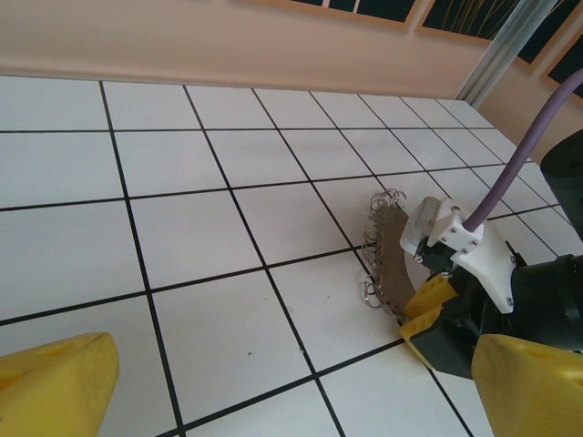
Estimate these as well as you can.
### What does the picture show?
A robot arm with a purple cable holds a flat brownish piece edged with small metal rings over a white tiled surface, with yellow gripper fingers in the foreground.

### distance camera the tiled tabletop at (x=182, y=246)
Use cm.
31.0 cm

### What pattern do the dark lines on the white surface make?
A square grid.

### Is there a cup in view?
No, there isn't.

### If I'm looking through this camera, how far away is the point at (x=512, y=40) in cm?
71.1 cm

